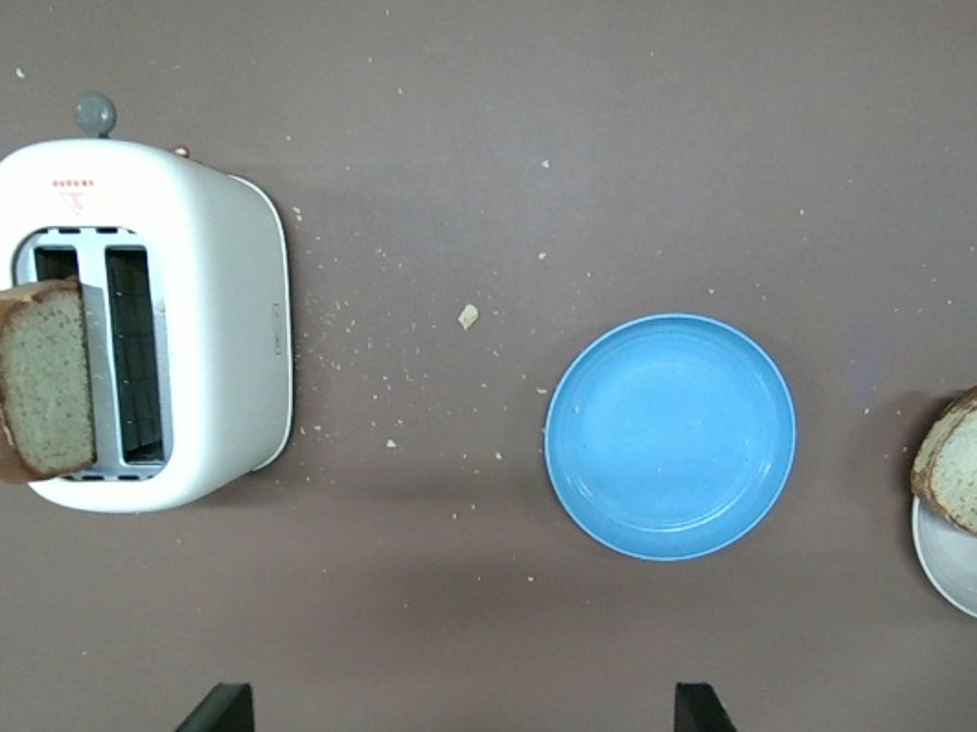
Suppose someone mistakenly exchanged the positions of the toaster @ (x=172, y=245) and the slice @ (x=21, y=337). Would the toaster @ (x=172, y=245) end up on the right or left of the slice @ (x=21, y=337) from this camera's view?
Left
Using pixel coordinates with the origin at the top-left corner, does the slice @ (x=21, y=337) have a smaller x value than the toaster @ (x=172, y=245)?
Yes
